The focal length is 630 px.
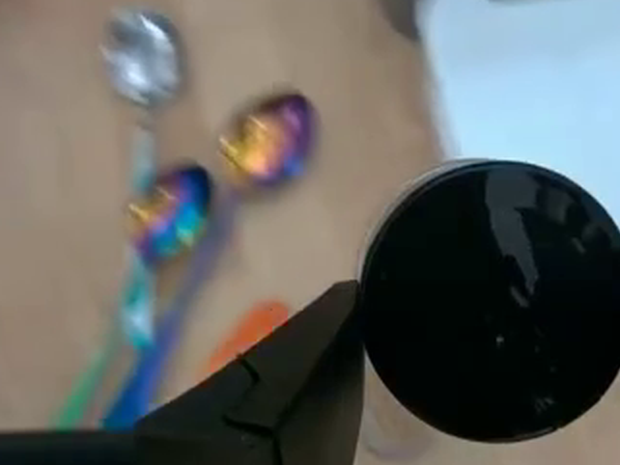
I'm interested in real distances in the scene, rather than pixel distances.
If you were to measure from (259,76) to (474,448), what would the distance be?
22.9cm

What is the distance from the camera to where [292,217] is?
0.337m

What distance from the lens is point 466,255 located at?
0.303 ft

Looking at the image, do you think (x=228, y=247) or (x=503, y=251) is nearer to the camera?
(x=503, y=251)

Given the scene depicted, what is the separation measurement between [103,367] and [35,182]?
0.335 feet

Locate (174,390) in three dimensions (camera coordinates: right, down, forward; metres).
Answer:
(-0.063, 0.077, 0.326)

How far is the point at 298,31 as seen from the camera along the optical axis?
357 mm

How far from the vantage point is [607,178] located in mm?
323

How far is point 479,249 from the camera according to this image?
0.302 ft

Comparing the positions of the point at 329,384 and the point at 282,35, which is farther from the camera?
the point at 282,35

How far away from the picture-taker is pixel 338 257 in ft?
1.088

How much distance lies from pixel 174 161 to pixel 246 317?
0.301 ft

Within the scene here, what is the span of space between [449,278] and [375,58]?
0.279m

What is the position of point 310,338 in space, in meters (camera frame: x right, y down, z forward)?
(0.000, 0.014, 0.083)

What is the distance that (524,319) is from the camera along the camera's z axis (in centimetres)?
9.2

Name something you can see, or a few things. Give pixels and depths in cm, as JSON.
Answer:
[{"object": "black cap", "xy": [499, 296], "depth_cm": 9.2}]

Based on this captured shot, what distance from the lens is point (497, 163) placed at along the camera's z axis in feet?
0.301

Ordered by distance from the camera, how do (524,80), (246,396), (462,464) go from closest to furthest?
(246,396) → (462,464) → (524,80)
